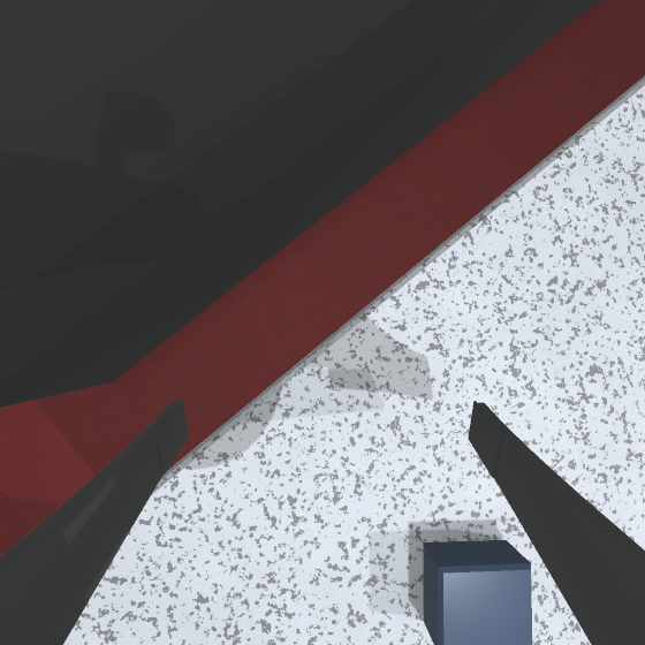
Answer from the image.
(1) Looking at this photo, what's the depth of the block located at (477,593)? I need it in centimeters. Reply in plain English.
Solution: Estimated at 12.0 cm.
(2) Estimate, in the real 3D scene, the distance from the surface at (620,160) to the block located at (477,593). I need it in centimeters. Reply in plain English.
Solution: The distance is about 18.9 cm.
(3) what depth is the surface at (602,327) at
I need it in centimeters. Reply in plain English.
Solution: It's roughly 14.7 cm from the lens.
(4) Checking: how far is the surface at (552,12) from the surface at (555,134)? I need it in centimeters. Reply in plain English.
Solution: About 27.1 cm.
